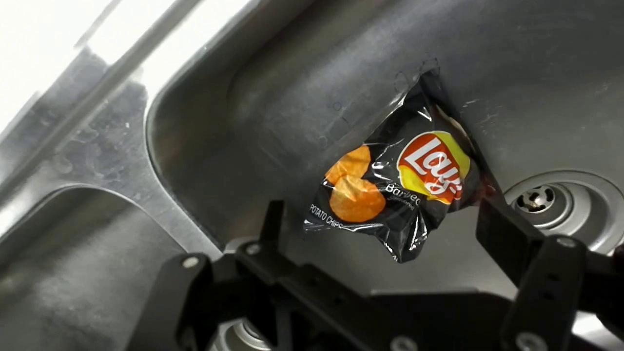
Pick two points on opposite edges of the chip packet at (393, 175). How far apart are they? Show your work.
Physical span ≈ 8.8 cm
Edge pixels: (362, 144), (441, 222)
Apparent span = √((441 − 362)² + (222 − 144)²) = 111 px
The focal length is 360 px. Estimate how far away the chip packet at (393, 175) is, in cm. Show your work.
Distance from the camera = focal length × physical span ÷ apparent span = 360 × 8.8 ÷ 111 = 28.5 cm
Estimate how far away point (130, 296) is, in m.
0.454
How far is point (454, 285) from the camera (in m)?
0.370
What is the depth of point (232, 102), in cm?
28.6
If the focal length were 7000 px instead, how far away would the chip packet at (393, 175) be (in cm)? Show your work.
Distance from the camera = focal length × physical span ÷ apparent span = 7000 × 8.8 ÷ 111 = 555.0 cm
